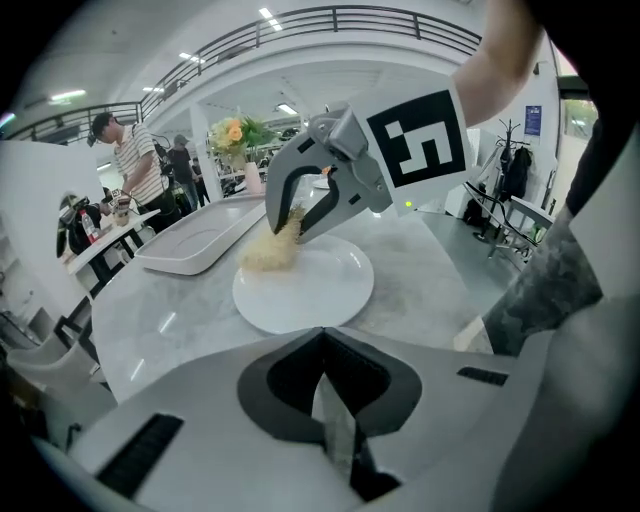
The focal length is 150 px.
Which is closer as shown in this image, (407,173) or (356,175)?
(407,173)

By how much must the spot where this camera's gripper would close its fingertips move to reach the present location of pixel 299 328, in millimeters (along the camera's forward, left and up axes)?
(7, 26, -7)

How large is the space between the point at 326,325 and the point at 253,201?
425mm

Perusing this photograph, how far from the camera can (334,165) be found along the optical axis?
0.12 meters

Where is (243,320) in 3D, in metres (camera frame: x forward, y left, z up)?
(0.128, 0.074, -0.062)

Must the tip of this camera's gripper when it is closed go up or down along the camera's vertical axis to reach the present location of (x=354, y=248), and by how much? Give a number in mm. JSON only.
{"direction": "up", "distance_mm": 63}

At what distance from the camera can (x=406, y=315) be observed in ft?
0.41

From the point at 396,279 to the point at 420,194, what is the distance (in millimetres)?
101

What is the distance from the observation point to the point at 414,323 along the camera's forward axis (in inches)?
4.62

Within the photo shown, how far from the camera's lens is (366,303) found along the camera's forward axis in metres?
0.14

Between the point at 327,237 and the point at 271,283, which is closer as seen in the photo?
the point at 271,283

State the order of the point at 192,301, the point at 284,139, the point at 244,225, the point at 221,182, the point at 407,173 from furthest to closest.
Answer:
the point at 221,182 > the point at 284,139 > the point at 244,225 > the point at 192,301 > the point at 407,173

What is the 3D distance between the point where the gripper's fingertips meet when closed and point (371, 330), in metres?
0.04

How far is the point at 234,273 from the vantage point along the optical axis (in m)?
0.18

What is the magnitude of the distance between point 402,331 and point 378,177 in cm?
13.3

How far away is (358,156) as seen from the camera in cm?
9.2

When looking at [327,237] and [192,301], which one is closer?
[192,301]

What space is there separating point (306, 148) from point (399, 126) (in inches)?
2.93

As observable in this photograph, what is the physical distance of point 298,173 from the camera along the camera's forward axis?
5.02 inches

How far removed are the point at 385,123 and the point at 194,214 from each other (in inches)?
19.64

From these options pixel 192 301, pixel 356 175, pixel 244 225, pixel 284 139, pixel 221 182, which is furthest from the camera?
pixel 221 182

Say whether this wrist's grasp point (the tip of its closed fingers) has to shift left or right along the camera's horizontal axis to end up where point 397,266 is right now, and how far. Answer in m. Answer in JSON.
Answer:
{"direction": "right", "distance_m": 0.088}

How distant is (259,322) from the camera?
4.75 inches

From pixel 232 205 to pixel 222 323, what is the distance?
1.342 ft

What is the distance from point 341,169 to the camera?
4.82 inches

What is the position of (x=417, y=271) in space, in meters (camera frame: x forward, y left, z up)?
(0.170, -0.120, -0.020)

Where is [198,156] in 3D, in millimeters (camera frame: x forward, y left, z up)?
(2207, 2458, 1985)
